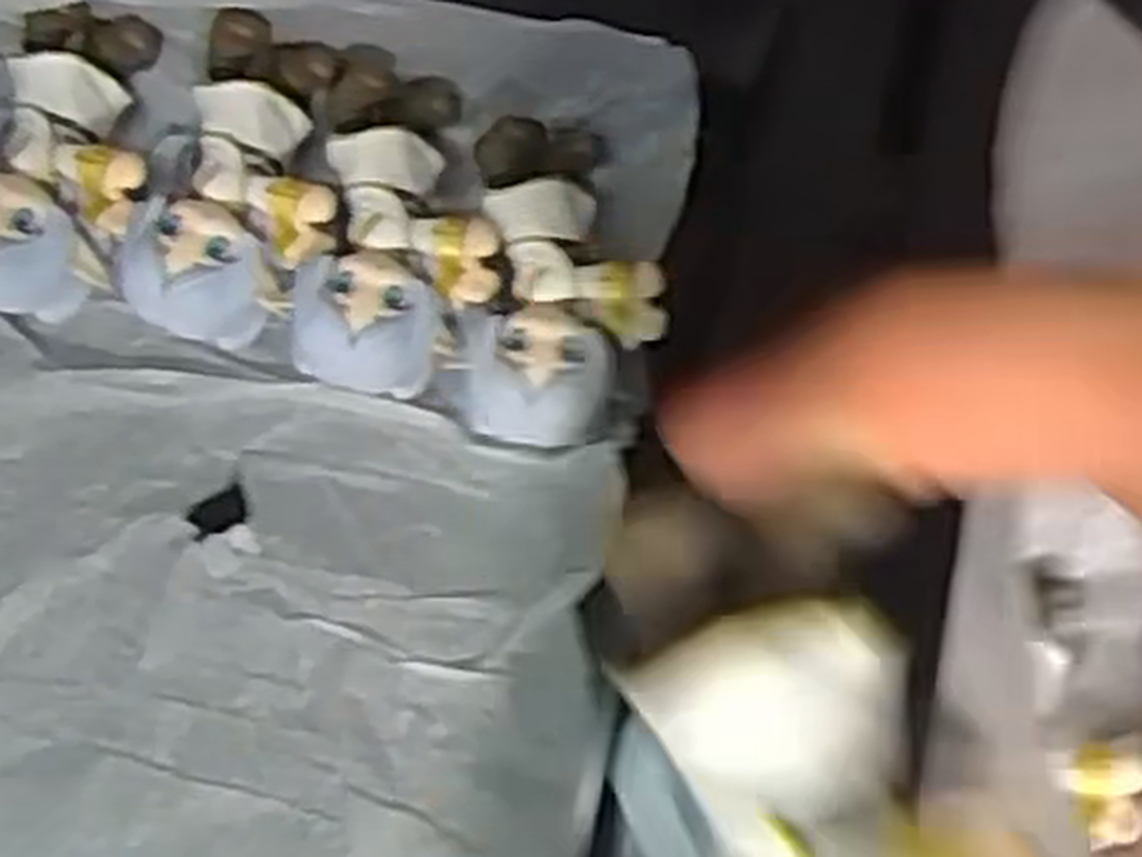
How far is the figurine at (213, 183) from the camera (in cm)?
28.8
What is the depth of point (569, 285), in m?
0.274
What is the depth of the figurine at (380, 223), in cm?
28.8
